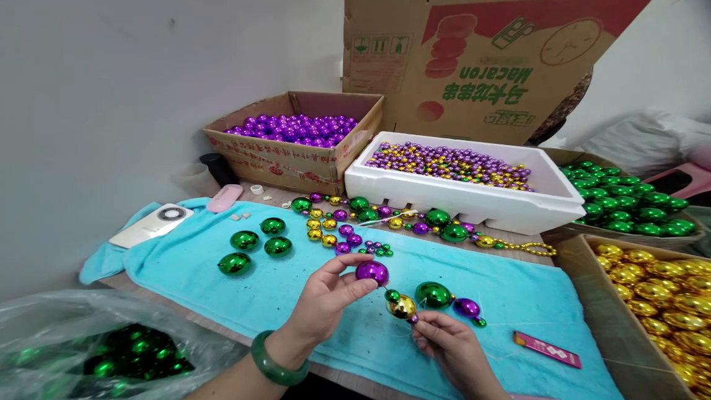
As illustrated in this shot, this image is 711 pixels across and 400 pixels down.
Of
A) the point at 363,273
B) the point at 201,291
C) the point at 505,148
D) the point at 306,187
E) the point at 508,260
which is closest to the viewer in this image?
the point at 363,273

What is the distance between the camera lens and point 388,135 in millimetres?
689

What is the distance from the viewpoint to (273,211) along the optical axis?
0.52m

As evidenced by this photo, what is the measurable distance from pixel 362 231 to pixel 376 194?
0.474 feet

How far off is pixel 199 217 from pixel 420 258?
57.2 centimetres

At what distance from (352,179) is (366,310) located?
0.38 meters

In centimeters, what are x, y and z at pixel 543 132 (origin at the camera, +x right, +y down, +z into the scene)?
(100.6, -47.6, 117.4)

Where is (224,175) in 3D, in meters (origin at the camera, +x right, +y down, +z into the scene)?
(-0.424, -0.103, 0.607)

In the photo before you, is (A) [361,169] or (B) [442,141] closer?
(A) [361,169]

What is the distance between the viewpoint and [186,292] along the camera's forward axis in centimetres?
34.0

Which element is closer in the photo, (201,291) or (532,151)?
(201,291)

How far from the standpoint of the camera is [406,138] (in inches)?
27.42

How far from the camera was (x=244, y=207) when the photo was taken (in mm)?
526

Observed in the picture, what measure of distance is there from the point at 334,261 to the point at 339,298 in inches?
2.15

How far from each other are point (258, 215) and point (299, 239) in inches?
6.27

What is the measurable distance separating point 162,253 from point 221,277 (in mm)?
177

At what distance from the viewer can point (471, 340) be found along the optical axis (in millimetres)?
241

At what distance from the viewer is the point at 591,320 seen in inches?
13.93

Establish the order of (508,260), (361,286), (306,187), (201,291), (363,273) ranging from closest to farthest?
(361,286) → (363,273) → (201,291) → (508,260) → (306,187)

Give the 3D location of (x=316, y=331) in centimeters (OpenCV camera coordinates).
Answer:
(-3.8, 17.1, 17.6)

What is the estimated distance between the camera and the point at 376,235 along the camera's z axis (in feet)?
1.57

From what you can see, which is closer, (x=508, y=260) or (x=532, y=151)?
(x=508, y=260)

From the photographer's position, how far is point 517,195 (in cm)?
44.5
